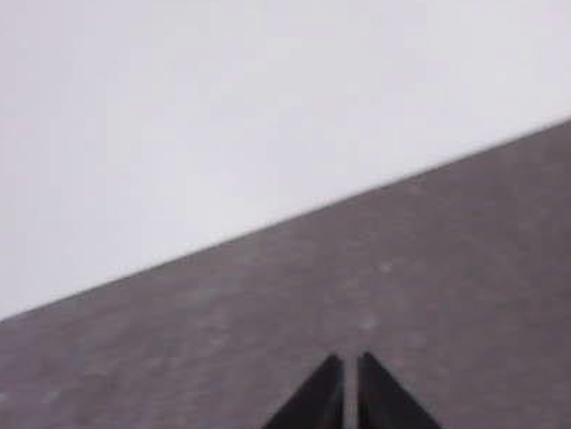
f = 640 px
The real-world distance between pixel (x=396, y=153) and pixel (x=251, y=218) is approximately 0.196 m.
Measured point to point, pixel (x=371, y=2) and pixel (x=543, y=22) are 0.183 m apart.
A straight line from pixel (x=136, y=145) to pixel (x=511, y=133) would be 0.437 m long.
